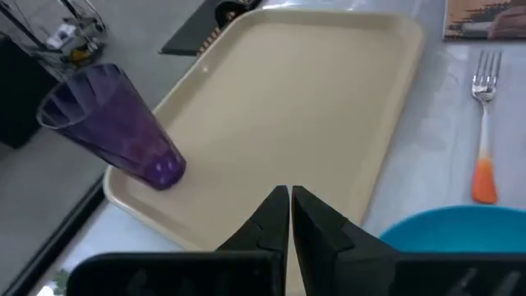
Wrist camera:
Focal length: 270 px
<question>For the purple cup to be deleted by the crop, which half of the frame should be trimmed off, right or left?</question>
<answer>left</answer>
<question>If you stood behind the camera looking the way it points, which hand would be on the side of the purple cup: right or left?</question>
<answer>left</answer>
